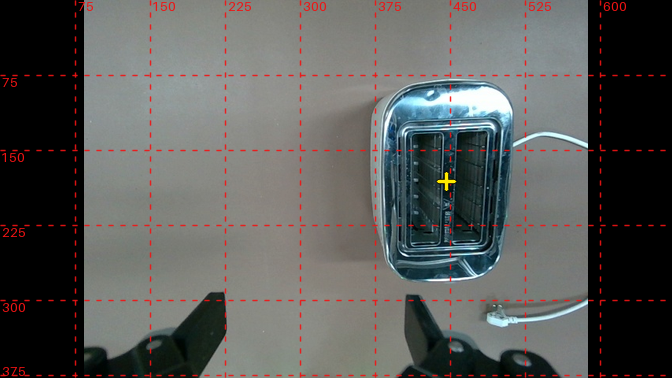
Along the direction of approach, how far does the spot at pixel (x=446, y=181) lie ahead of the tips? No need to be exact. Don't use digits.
twenty centimetres
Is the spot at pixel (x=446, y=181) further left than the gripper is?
no
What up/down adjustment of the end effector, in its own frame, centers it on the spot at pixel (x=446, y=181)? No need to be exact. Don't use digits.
five centimetres up
